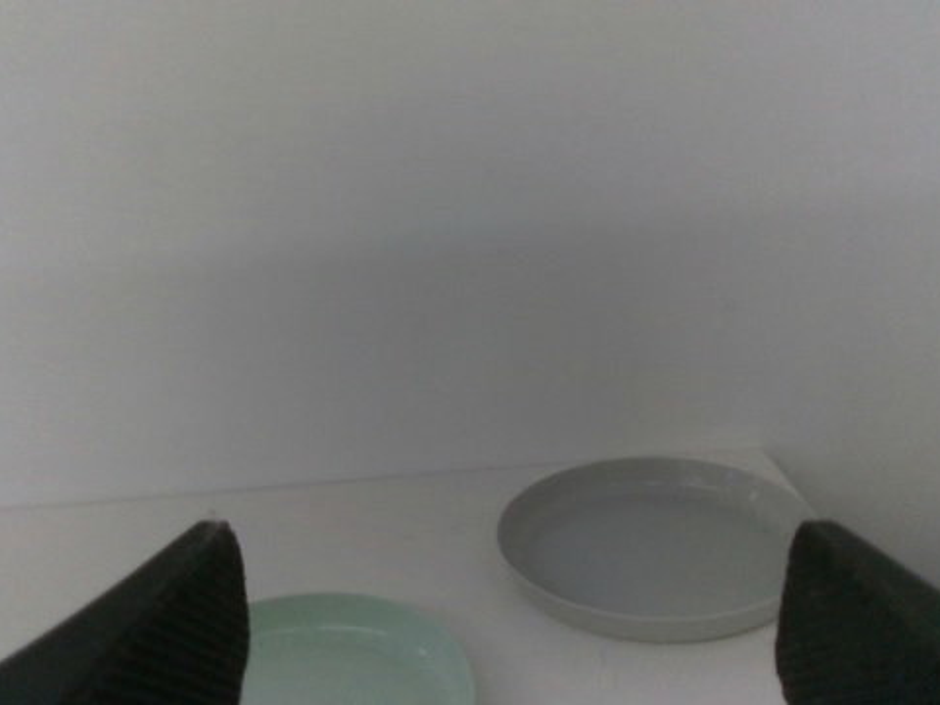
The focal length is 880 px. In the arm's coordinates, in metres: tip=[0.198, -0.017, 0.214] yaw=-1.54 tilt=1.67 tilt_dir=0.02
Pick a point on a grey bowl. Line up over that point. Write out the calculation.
Grey bowl: pixel (653, 545)
Spot straight below the gripper: below the image
Offset right in the image ≈ 0.091 m
Offset up in the image ≈ 0.390 m
Image right, in the arm's axes = (cos(yaw), sin(yaw)) = (cos(-1.54), sin(-1.54)) = (0.031, -1.000)
Image up, in the arm's axes = (-sin(yaw), cos(yaw)) = (1.000, 0.031)
Move = offset right × image right + offset up × image up = 0.091 × (0.031, -1.000) + 0.390 × (1.000, 0.031) = (0.393, -0.079) m
Goal = tip + move = (0.198, -0.017) + (0.393, -0.079) = (0.591, -0.096) m
Distance to move = √(0.393² + (-0.079)²) = 0.401 m
Lined up to begin with (within 0.02 m)? 0.401 ≥ 0.02, so no
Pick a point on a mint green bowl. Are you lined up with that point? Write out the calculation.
Mint green bowl: pixel (353, 649)
Spot straight below the gripper: below the image
Offset right in the image ≈ -0.084 m
Offset up in the image ≈ 0.305 m
Image right, in the arm's axes = (cos(yaw), sin(yaw)) = (cos(-1.54), sin(-1.54)) = (0.031, -1.000)
Image up, in the arm's axes = (-sin(yaw), cos(yaw)) = (1.000, 0.031)
Move = offset right × image right + offset up × image up = -0.084 × (0.031, -1.000) + 0.305 × (1.000, 0.031) = (0.302, 0.093) m
Goal = tip + move = (0.198, -0.017) + (0.302, 0.093) = (0.500, 0.076) m
Distance to move = √(0.302² + 0.093²) = 0.316 m
Lined up (within 0.02 m)? 0.316 ≥ 0.02, so no
